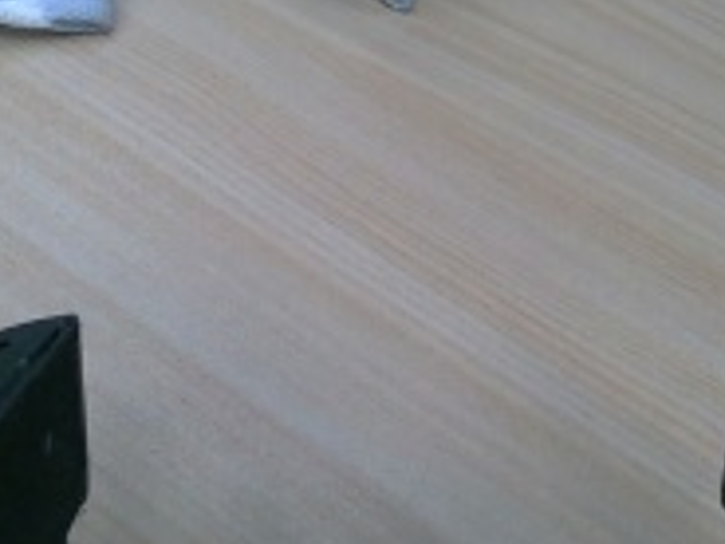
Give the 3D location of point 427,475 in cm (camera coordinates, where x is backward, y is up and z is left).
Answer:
(-13.2, -3.1, -1.0)

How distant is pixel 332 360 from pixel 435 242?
0.034m

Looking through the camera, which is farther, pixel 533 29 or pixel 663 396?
pixel 533 29

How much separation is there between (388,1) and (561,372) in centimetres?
10.1

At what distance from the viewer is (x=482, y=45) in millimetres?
202

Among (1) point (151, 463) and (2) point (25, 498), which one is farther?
(1) point (151, 463)

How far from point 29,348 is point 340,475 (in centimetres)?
6.3

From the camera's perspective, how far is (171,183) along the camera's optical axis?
0.519ft

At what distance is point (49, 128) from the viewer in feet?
0.526

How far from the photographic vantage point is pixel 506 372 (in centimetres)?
14.7

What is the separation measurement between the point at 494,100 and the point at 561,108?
0.61 inches

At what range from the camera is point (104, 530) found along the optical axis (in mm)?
117

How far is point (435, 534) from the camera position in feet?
0.415

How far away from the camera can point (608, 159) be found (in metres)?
0.186

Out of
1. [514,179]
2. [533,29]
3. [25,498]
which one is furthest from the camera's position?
[533,29]

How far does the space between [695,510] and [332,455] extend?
0.059 meters

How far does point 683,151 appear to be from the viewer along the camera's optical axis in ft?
0.632

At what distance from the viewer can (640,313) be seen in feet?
0.528

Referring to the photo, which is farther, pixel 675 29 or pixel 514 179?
pixel 675 29

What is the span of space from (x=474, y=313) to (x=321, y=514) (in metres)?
0.048

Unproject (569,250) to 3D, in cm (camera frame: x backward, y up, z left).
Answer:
(-16.7, 0.4, -4.0)

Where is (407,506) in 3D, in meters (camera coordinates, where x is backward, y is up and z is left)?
(-0.128, -0.035, -0.007)

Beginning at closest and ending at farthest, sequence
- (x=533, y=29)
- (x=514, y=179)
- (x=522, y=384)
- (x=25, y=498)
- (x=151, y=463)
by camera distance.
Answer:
1. (x=25, y=498)
2. (x=151, y=463)
3. (x=522, y=384)
4. (x=514, y=179)
5. (x=533, y=29)
